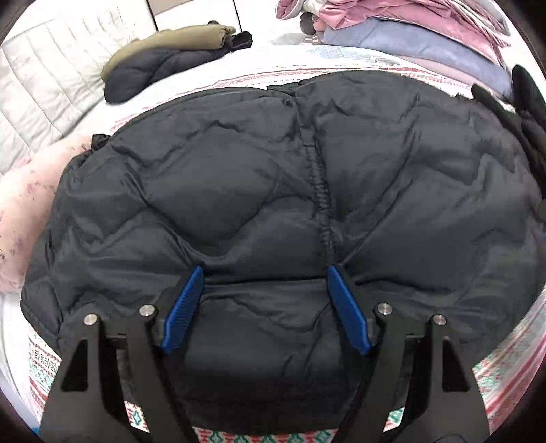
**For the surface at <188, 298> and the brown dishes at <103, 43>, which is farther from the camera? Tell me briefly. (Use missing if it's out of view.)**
missing

**Point to a large dark puffy jacket, then give the depth in centimetres. (Use missing if it's out of view.)**
<259, 177>, 13.3 centimeters

**I'd like the distance from the camera to the surface at <146, 324>. Tell me briefly.**
Approximately 6.2 centimeters.

**What is the distance between the camera and the surface at <339, 63>? Tell me briefly.**
Looks like 40.3 centimeters.

